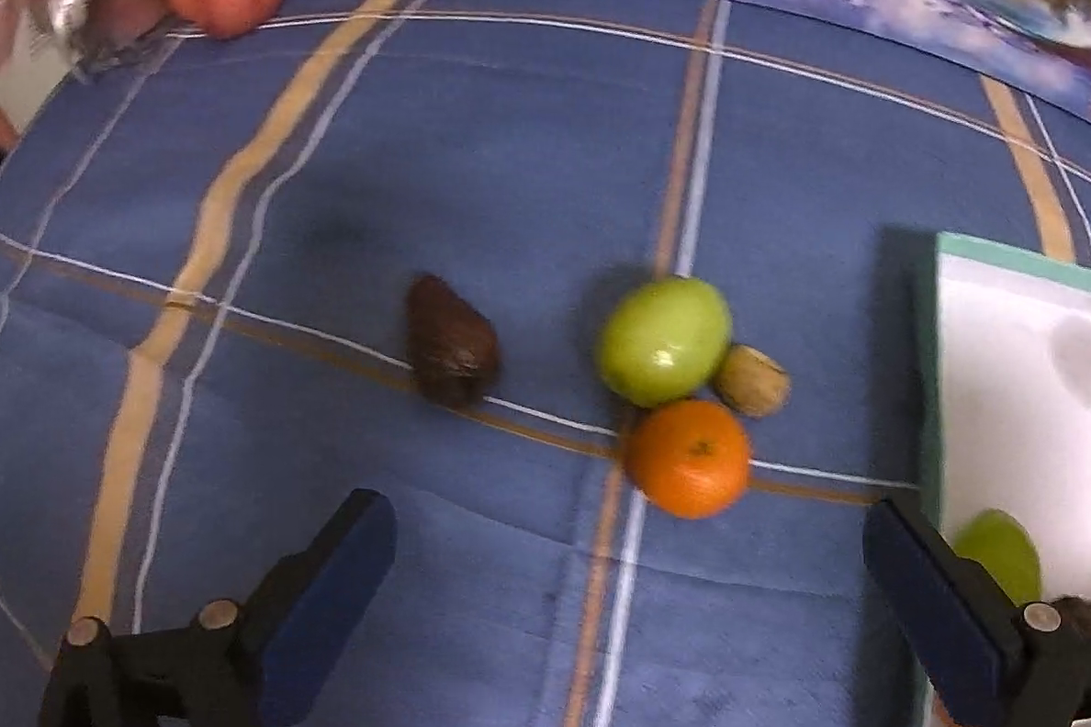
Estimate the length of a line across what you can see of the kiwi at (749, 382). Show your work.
Physical size ≈ 2.8 cm
Edges: (719, 366), (786, 403)
Apparent size = √((786 − 719)² + (403 − 366)²) = 77 px
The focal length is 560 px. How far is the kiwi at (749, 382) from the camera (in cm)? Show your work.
Distance from the camera = focal length × physical size ÷ apparent size = 560 × 2.8 ÷ 77 = 20.4 cm
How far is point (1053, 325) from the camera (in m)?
0.222
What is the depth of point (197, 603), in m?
0.156
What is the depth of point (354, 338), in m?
0.209
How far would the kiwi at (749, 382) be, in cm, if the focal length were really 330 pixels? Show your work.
Distance from the camera = focal length × physical size ÷ apparent size = 330 × 2.8 ÷ 77 = 12.0 cm
